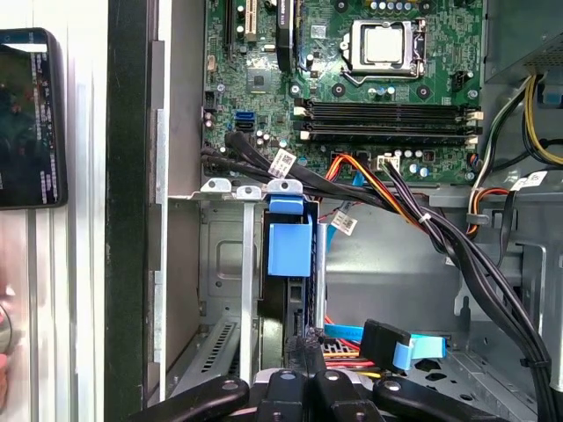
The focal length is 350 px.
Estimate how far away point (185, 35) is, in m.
0.254
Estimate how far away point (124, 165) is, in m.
0.156
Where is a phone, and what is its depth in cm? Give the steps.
Position in the image: (31, 119)
Edge pixels: (33, 28), (33, 207)
Size in pixels = 207 - 28 = 179 px
Real size ≈ 16.5 cm
Distance = focal length × real size / size in pixels = 350 × 16.5 / 179 = 32.3 cm
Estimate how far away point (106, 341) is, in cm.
15.9
